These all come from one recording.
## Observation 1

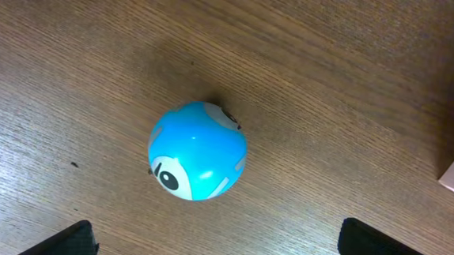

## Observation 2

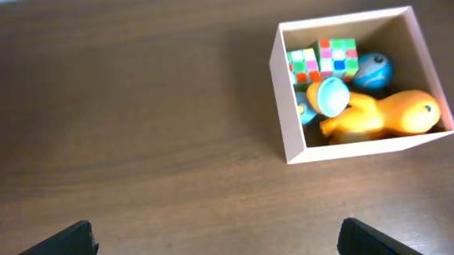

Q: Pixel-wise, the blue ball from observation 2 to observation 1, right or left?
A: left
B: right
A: A
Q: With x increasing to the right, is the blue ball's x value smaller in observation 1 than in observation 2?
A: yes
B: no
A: A
